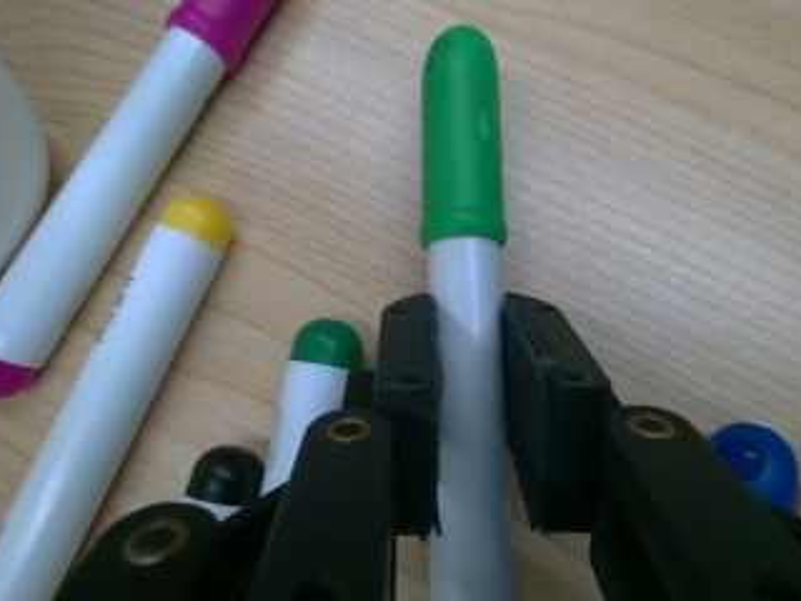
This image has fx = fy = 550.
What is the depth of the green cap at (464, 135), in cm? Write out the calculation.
Physical size ≈ 1.3 cm
Opposite edges: (423, 137), (498, 134)
Size in the image = sqrt((498 - 423)^2 + (137 - 134)^2) = 75 px
Distance from the camera = focal length * physical size / size in the image = 550 * 1.3 / 75 = 9.5 cm
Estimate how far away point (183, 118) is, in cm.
12.4
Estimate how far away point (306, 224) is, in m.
0.13
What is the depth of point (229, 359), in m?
0.12
